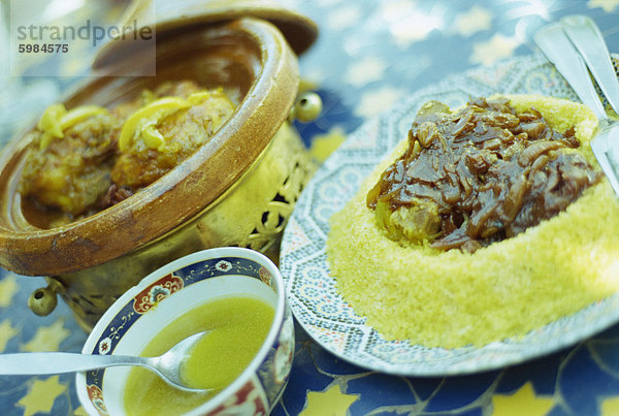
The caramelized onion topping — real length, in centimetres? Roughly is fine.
15

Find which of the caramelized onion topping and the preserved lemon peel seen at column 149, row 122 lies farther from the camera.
preserved lemon peel

